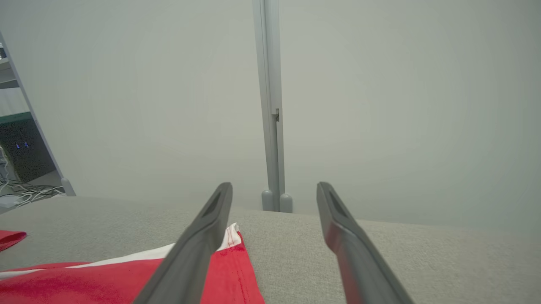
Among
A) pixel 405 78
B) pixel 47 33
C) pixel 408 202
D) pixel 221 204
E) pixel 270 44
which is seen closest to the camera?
pixel 221 204

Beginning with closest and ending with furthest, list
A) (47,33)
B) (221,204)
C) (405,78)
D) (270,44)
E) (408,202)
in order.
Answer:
(221,204) → (405,78) → (270,44) → (408,202) → (47,33)

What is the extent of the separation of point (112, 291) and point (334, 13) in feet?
1.973

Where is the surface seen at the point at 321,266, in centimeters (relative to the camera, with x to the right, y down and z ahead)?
(6.0, 11.4, 24.3)

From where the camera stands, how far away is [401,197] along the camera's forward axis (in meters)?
0.569

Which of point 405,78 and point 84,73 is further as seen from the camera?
point 84,73

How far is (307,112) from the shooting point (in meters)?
0.546

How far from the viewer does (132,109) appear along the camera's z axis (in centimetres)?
69.7

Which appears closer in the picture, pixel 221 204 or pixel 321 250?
pixel 221 204

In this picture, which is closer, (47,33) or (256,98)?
(256,98)

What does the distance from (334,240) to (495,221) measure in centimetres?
73.2

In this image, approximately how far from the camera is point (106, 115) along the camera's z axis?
73.4 cm

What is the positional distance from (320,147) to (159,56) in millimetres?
535

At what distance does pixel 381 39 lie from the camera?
17.40 inches

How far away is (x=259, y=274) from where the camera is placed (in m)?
0.234

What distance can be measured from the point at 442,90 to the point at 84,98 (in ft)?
3.556

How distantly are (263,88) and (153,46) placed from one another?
0.349 metres

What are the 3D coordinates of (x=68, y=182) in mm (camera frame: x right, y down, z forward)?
(-941, 62, 945)

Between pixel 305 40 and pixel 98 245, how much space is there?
1.838ft

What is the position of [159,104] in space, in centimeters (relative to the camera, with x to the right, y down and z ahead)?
(-35.4, -20.7, 66.4)

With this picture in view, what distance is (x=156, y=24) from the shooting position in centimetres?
56.6

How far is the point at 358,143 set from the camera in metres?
0.543

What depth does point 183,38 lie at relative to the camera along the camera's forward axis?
56.3 centimetres
